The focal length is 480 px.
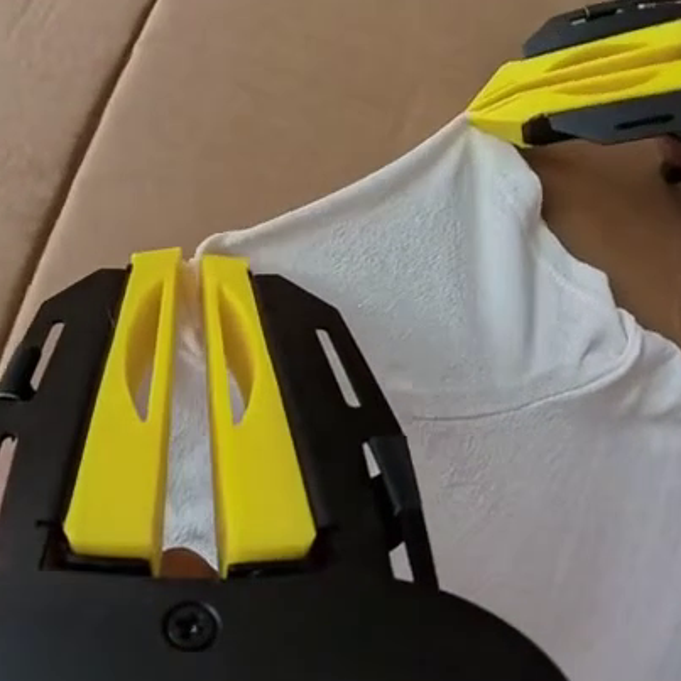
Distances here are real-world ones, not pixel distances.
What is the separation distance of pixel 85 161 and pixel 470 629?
24.2 centimetres

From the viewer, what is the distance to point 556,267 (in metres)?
0.272

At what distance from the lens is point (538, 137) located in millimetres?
240

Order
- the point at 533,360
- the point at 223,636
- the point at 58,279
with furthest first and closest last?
1. the point at 533,360
2. the point at 58,279
3. the point at 223,636

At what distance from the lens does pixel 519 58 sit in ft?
0.983

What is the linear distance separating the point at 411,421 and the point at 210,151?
0.560ft

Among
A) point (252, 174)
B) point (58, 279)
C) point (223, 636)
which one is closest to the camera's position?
point (223, 636)

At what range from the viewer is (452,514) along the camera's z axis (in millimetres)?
248

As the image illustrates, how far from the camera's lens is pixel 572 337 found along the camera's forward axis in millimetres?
269

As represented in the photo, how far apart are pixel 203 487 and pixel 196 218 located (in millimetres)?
128

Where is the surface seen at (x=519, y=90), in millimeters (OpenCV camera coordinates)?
(110, -132, 244)

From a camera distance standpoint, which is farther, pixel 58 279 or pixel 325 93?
pixel 325 93

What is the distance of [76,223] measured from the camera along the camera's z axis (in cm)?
20.0

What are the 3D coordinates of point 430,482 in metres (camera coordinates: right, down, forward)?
(0.048, 0.071, 0.244)

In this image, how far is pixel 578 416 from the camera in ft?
0.907

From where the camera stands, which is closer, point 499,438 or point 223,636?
point 223,636

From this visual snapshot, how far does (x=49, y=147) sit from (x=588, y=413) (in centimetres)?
34.0

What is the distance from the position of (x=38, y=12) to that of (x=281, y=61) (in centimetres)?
15.5

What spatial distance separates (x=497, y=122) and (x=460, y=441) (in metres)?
0.172

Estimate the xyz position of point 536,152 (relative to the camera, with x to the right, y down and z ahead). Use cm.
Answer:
(13.4, -11.2, 29.1)

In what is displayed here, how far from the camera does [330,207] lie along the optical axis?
0.782 ft

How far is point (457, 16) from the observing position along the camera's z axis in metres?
0.289
